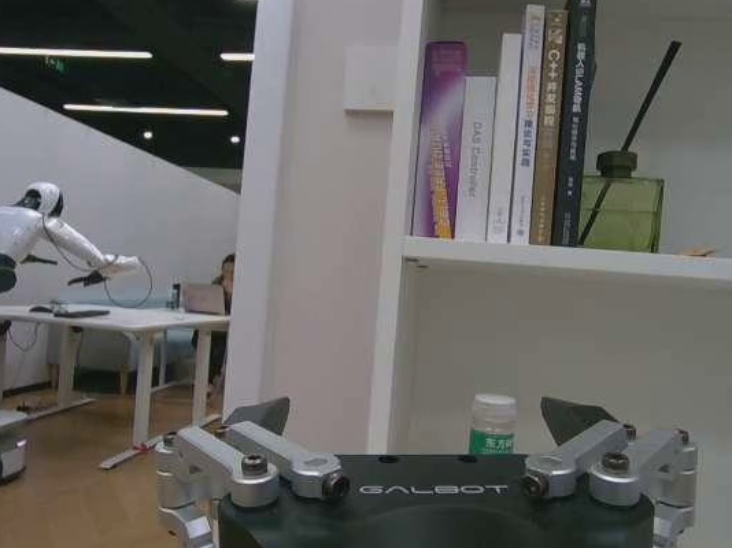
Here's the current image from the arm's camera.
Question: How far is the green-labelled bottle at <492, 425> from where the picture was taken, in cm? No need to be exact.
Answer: 48 cm.

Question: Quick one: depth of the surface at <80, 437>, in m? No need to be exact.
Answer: 3.10 m.

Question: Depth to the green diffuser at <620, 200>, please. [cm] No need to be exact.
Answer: 56 cm.

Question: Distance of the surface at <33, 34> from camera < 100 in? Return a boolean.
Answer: False

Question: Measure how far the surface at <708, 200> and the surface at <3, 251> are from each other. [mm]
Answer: 2747 mm.

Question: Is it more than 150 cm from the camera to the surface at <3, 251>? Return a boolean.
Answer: True

